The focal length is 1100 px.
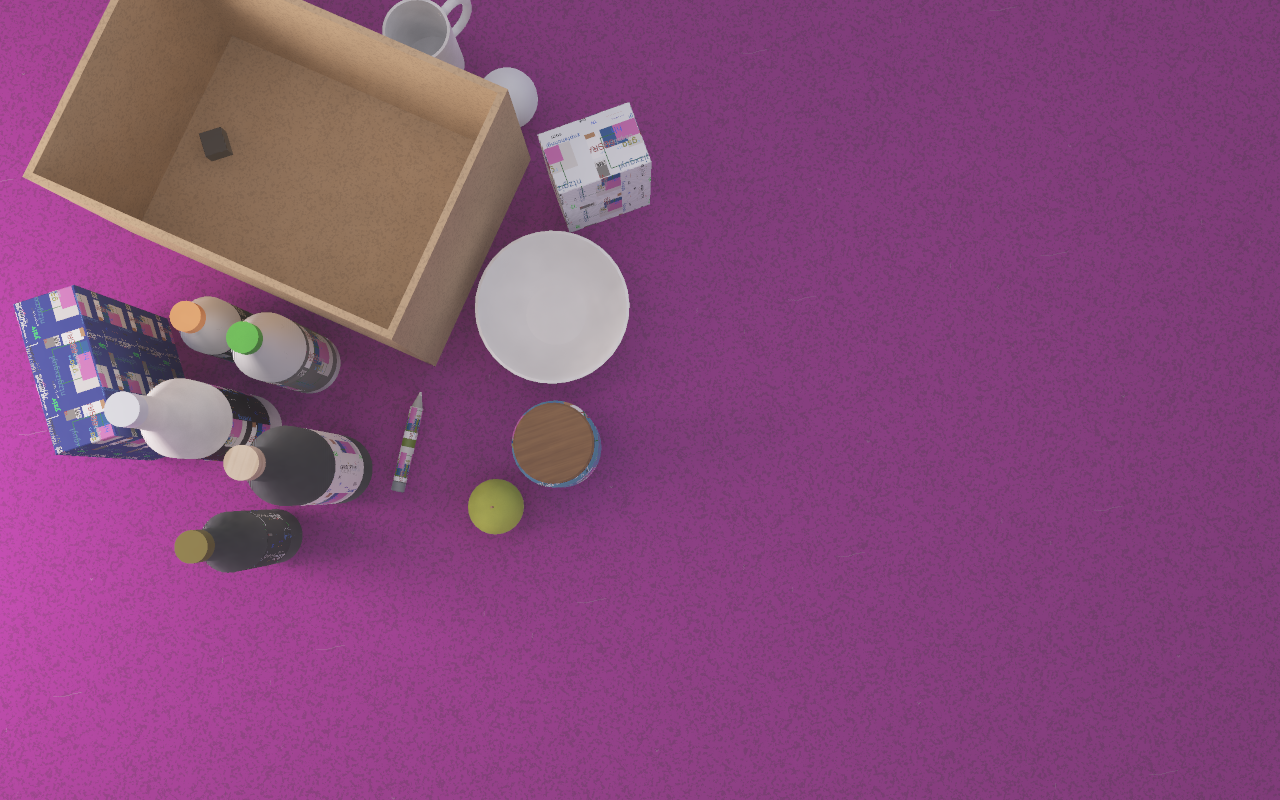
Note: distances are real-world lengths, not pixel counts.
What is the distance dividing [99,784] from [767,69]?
1.087m

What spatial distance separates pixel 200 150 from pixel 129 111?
121 millimetres

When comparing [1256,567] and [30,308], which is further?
[1256,567]

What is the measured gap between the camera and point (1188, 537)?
48.00 inches

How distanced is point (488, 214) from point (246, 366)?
294mm

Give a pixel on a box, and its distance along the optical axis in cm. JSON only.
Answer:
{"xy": [93, 366], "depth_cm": 102.6}

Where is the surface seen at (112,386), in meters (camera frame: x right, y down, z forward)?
(-0.501, -0.013, 1.044)

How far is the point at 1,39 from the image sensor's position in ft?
4.148

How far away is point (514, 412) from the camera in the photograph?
123.0 centimetres

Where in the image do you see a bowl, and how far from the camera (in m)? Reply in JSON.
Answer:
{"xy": [552, 307], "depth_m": 1.235}

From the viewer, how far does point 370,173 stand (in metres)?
1.249

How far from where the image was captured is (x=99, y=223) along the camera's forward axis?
124.7cm

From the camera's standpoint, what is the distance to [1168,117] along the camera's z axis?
4.128 ft

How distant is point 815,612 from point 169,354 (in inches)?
30.15

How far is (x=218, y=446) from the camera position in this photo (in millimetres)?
1069

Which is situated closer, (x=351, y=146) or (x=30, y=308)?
(x=30, y=308)

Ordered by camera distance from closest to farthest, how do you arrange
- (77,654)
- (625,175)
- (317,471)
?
(317,471) → (625,175) → (77,654)

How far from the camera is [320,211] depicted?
124.5 centimetres

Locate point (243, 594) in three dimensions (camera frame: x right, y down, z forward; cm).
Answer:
(-43.8, 21.5, 121.3)
